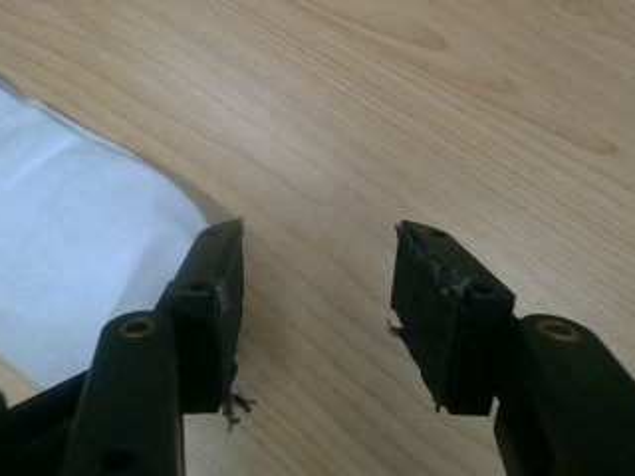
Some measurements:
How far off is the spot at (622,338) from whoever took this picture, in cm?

The spot at (622,338) sits about 17.4 cm away.

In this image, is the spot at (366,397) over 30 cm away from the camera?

No

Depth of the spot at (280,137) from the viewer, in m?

Somewhere near 0.179 m.

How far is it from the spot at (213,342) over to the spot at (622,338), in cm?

My estimate is 16.8 cm.

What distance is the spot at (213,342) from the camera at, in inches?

It's 2.9 in away.

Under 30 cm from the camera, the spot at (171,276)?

Yes

